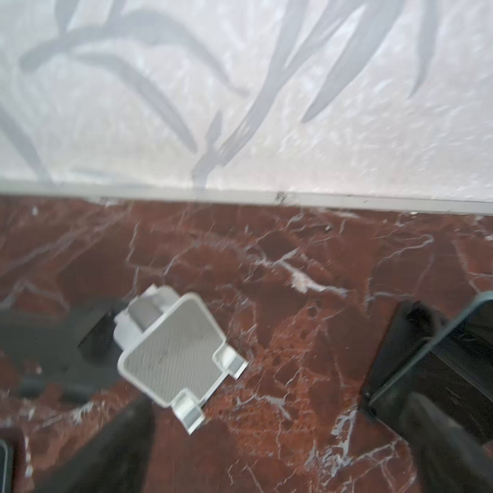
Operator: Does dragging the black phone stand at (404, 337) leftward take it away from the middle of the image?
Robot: no
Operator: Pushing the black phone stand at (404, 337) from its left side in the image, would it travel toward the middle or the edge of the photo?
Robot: the edge
